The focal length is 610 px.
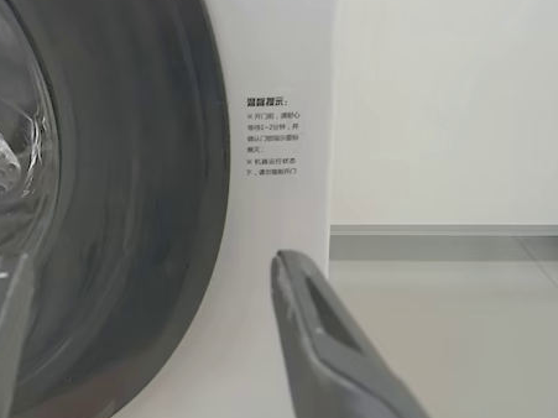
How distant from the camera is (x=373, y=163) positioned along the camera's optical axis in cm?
105.1

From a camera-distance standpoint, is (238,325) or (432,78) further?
(432,78)

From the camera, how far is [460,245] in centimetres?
126.0

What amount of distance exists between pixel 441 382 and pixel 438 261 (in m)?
0.368

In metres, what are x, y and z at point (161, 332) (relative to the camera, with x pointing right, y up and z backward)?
(-0.075, -0.078, -0.377)

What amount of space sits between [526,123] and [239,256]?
76.6 cm

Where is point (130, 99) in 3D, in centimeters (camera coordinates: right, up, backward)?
(-8.3, 6.2, -33.4)

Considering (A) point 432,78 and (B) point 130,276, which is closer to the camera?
(B) point 130,276

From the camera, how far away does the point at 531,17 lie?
0.958 meters

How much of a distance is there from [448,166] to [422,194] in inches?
2.42

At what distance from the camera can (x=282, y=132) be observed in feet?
1.209

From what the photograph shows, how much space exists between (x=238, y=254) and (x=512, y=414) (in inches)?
22.69

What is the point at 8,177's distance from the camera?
15.83 inches

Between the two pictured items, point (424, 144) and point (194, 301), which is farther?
point (424, 144)

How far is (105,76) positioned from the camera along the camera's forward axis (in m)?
0.329

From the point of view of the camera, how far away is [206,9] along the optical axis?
0.329m

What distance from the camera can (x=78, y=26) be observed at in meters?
0.319

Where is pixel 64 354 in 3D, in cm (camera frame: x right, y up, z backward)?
(-14.3, -9.7, -38.4)

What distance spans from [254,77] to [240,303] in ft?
0.501

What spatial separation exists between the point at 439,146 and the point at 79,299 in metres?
0.783

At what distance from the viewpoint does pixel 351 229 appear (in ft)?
3.660
